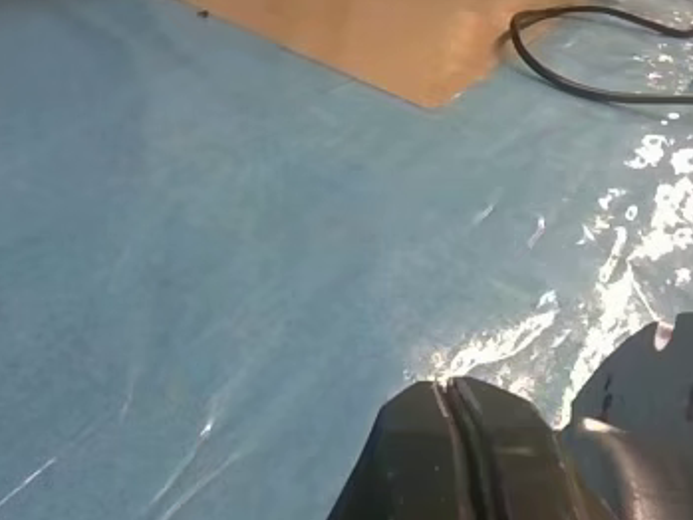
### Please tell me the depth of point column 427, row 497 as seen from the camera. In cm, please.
6.8

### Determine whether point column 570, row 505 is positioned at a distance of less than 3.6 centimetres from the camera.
nope

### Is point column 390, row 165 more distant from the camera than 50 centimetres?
nope

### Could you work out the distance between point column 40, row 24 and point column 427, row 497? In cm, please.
39.2

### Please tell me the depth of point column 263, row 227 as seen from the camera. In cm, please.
29.7

